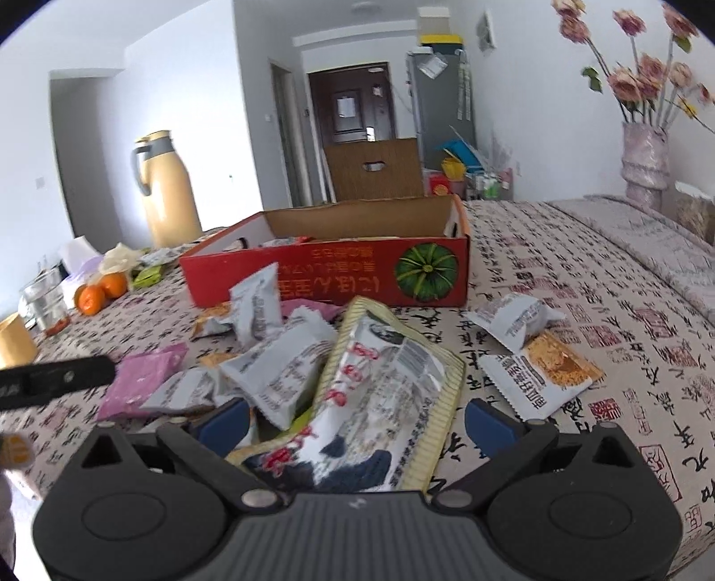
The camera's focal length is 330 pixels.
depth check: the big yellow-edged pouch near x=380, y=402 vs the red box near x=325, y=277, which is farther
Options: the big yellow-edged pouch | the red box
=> the red box
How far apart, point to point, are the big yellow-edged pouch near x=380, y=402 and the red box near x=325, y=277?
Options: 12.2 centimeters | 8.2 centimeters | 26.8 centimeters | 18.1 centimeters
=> 18.1 centimeters
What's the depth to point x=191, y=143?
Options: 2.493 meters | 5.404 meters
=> 2.493 meters
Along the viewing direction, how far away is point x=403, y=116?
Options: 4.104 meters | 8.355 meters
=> 4.104 meters
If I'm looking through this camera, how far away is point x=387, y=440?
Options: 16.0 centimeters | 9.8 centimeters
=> 16.0 centimeters
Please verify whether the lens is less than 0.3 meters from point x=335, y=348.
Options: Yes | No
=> Yes
